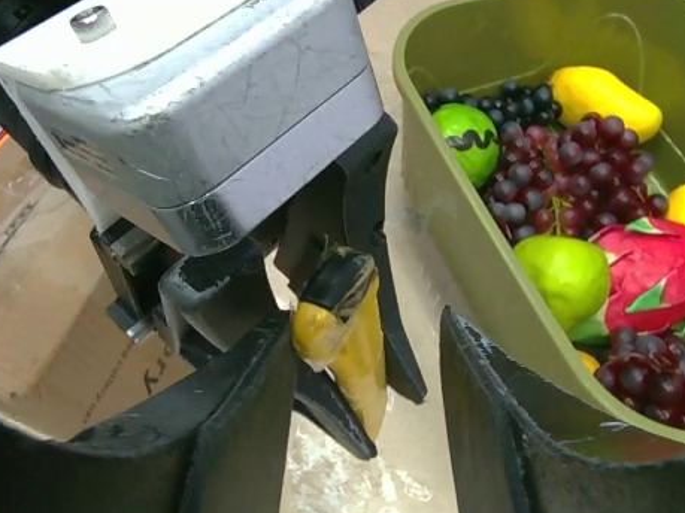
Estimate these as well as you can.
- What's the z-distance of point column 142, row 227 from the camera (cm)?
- Estimated at 9.6 cm.
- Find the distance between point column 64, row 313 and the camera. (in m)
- Roughly 0.285 m.
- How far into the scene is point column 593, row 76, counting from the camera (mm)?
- I'd estimate 546 mm.
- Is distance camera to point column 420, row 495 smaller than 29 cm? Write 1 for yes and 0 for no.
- 0
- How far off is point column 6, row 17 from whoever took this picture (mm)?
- Its depth is about 153 mm.
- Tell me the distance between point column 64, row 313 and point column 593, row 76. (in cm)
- My estimate is 49.6 cm.
